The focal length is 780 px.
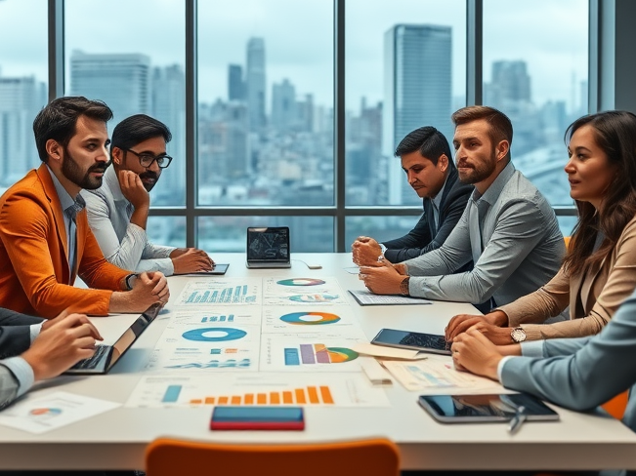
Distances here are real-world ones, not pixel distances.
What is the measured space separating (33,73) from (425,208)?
392cm

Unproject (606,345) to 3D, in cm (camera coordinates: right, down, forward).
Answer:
(55, 20, 154)

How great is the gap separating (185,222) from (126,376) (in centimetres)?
514

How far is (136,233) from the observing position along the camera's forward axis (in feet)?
11.5

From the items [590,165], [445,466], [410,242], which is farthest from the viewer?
[410,242]

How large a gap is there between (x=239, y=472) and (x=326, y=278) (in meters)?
2.27

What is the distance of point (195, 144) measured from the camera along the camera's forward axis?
685 cm

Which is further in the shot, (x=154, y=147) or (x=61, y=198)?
(x=154, y=147)

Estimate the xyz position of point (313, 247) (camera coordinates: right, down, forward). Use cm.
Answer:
(-5, 8, 697)

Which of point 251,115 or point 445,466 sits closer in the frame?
point 445,466

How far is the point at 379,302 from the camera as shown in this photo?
281 centimetres

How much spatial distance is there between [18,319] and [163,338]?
19.8 inches

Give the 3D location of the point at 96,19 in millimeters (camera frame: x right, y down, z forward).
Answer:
(-1956, -1927, 6756)

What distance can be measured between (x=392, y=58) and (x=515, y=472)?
5562mm

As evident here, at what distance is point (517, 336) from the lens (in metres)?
2.24

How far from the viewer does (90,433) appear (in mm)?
1424

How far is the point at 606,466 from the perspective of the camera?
1459 mm

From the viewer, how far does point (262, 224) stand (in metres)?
7.10

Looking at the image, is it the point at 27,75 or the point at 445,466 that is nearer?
the point at 445,466

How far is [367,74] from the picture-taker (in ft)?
22.7

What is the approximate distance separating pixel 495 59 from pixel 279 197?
7.42 ft

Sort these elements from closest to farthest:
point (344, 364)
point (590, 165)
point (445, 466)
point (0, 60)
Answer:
point (445, 466) → point (344, 364) → point (590, 165) → point (0, 60)

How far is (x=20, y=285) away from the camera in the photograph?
271 cm
